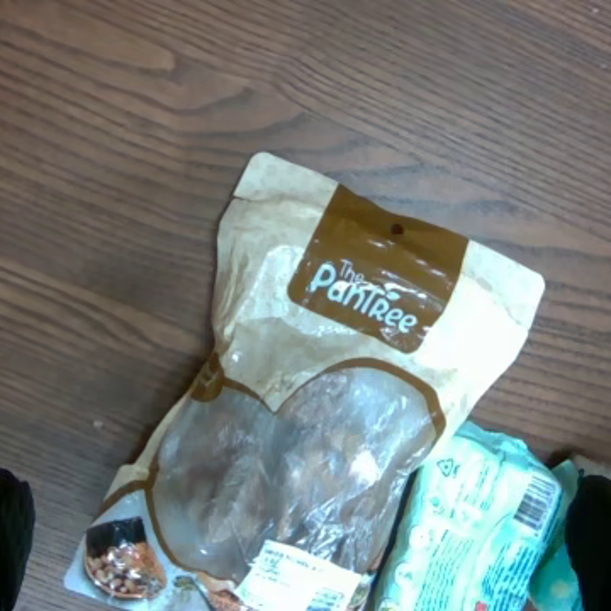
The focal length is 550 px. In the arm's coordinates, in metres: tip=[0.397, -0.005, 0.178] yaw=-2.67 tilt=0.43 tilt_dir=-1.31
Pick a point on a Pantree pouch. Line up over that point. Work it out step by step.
Pantree pouch: pixel (370, 311)
Spot straight below the gripper: (257, 371)
Offset right in the picture ~ 0.052 m
Offset up in the picture ~ 0.026 m
Picture right, in the arm's axes = (cos(yaw), sin(yaw)) = (cos(-2.67), sin(-2.67)) = (-0.891, -0.454)
Picture up, in the arm's axes = (-sin(yaw), cos(yaw)) = (0.454, -0.891)
Move = offset right * picture right + offset up * picture up = 0.052 * (-0.891, -0.454) + 0.026 * (0.454, -0.891) = (-0.035, -0.047) m
New position = tip + move = (0.397, -0.005) + (-0.035, -0.047) = (0.362, -0.052) m
Length of the move = sqrt((-0.035)**2 + (-0.047)**2) = 0.059 m
Already lined up (within 0.02 m)? 0.059 >= 0.02, so no
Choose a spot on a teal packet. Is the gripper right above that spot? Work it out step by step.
Teal packet: pixel (472, 533)
Spot straight below the gripper: (257, 371)
Offset right in the picture ~ 0.107 m
Offset up in the picture ~ -0.084 m
Picture right, in the arm's axes = (cos(yaw), sin(yaw)) = (cos(-2.67), sin(-2.67)) = (-0.891, -0.454)
Picture up, in the arm's axes = (-sin(yaw), cos(yaw)) = (0.454, -0.891)
Move = offset right * picture right + offset up * picture up = 0.107 * (-0.891, -0.454) + (-0.084) * (0.454, -0.891) = (-0.133, 0.026) m
New position = tip + move = (0.397, -0.005) + (-0.133, 0.026) = (0.264, 0.021) m
Length of the move = sqrt((-0.133)**2 + 0.026**2) = 0.136 m
Lined up (within 0.02 m)? 0.136 >= 0.02, so no
